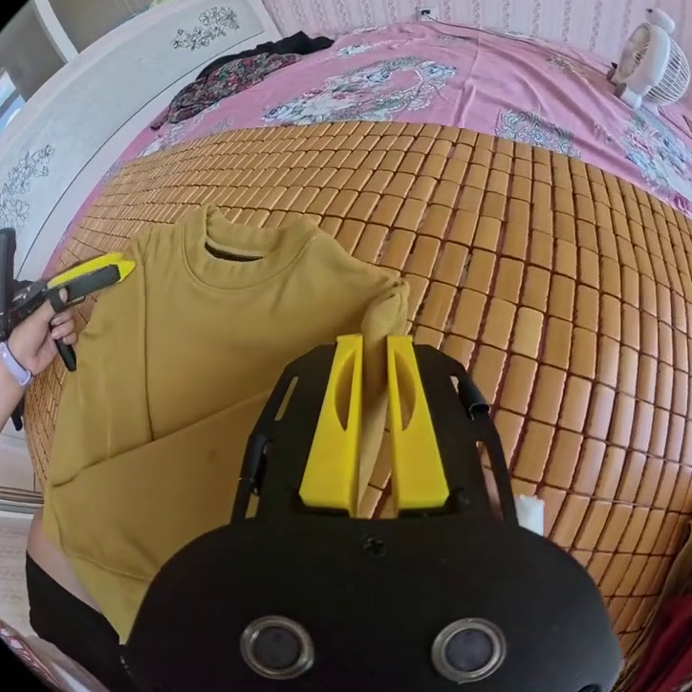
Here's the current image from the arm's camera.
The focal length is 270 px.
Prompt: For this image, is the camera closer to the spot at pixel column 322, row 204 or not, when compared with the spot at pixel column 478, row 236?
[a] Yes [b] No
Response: b

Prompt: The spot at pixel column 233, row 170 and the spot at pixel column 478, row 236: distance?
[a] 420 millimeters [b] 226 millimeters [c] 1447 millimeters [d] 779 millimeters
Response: a

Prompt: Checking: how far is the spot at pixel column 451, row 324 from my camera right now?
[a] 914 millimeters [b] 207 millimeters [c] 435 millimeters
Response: b

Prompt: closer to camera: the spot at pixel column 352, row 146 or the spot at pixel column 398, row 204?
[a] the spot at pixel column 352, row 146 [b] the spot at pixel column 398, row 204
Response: b

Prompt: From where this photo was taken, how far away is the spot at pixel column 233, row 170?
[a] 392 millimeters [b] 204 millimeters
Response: a

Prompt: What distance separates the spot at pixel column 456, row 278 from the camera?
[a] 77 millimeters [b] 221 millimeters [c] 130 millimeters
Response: b

